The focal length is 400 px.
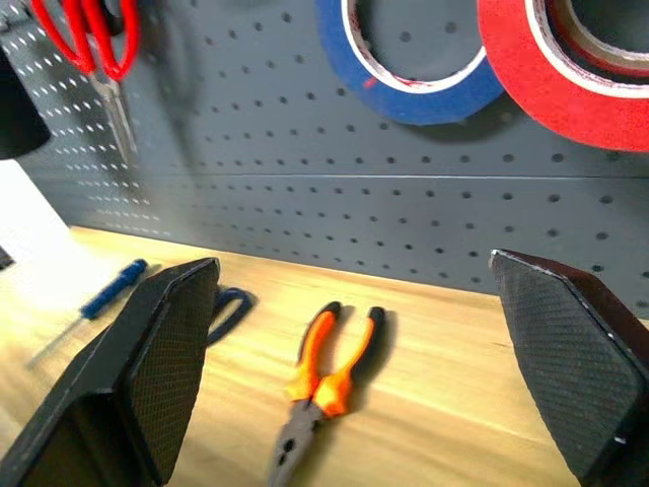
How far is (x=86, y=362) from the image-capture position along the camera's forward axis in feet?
0.200

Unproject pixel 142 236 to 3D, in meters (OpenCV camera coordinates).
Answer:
(-0.247, -0.010, 0.561)

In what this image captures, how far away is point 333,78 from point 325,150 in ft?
0.182

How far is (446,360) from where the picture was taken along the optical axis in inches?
10.22

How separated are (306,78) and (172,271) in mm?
212

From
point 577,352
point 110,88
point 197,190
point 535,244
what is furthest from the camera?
point 197,190

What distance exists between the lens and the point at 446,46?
0.206 metres

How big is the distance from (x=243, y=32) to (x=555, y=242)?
24.1 cm

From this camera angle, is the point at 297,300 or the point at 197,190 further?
the point at 197,190

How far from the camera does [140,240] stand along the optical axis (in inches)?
21.74

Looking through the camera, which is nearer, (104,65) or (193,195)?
(104,65)

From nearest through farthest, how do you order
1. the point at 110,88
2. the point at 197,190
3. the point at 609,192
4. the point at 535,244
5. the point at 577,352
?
the point at 577,352 → the point at 609,192 → the point at 535,244 → the point at 110,88 → the point at 197,190

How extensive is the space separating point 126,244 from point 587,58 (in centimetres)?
55.4

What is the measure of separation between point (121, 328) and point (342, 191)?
25.8 cm

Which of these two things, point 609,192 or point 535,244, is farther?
point 535,244

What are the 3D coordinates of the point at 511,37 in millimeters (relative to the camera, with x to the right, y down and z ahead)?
(75, -80, 154)

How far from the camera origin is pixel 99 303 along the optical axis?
0.426 meters

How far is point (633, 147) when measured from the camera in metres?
0.150

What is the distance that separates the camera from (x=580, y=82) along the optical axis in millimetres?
149

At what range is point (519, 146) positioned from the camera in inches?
8.62

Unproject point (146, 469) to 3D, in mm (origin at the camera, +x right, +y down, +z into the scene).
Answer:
(-28, 37, 66)

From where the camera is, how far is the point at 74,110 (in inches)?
17.04

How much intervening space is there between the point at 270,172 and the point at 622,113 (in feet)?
0.812
